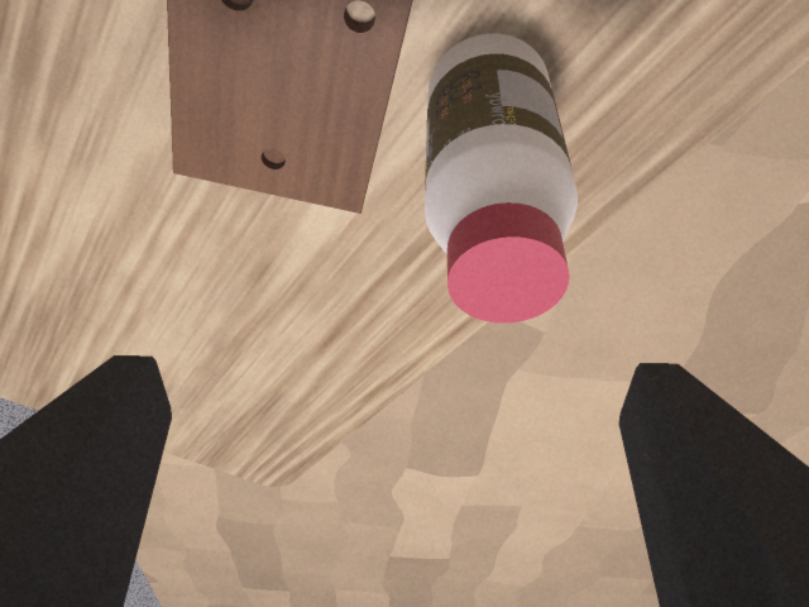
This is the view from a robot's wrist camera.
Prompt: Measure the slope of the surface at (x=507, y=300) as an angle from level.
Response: 0°

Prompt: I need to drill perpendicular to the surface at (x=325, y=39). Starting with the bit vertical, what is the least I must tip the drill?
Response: 0°

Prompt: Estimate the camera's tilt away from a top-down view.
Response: 47°

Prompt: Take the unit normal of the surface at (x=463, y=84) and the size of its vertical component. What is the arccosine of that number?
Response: 90°

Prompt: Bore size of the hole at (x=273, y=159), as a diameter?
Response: 0.4 inches

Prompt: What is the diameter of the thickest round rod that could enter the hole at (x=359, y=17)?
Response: 0.4 inches

